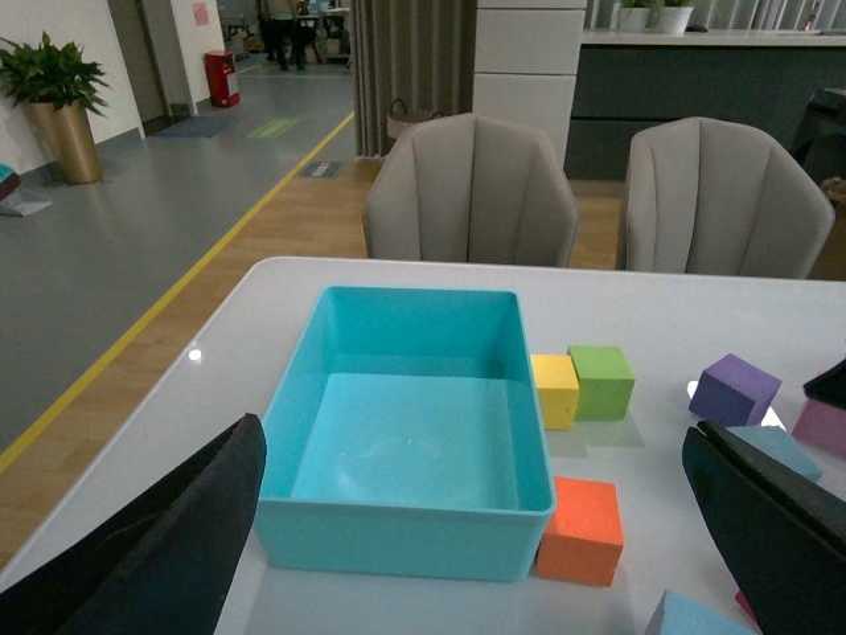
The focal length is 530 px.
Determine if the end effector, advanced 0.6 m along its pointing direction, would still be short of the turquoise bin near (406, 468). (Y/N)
N
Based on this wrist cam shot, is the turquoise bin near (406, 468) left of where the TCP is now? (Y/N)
Y
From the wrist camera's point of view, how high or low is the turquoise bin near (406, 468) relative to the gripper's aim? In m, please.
down 0.323 m
